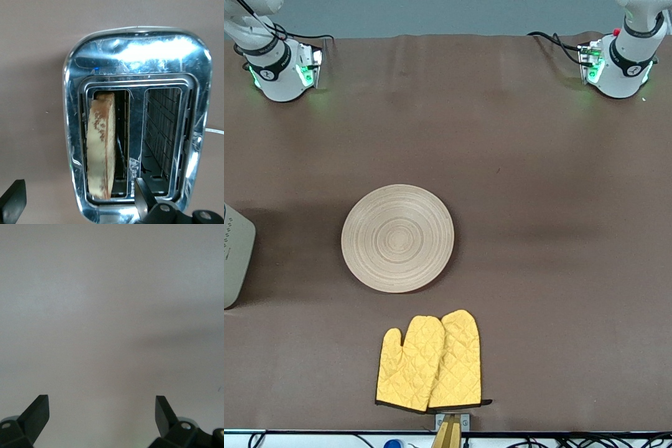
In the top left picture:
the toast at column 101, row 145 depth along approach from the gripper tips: 0.6 centimetres
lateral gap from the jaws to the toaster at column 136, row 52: Right 5.2 centimetres
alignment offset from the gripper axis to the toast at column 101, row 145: Right 1.9 centimetres and up 3.2 centimetres
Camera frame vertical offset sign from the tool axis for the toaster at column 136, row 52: Up
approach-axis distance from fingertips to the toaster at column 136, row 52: 1.9 centimetres
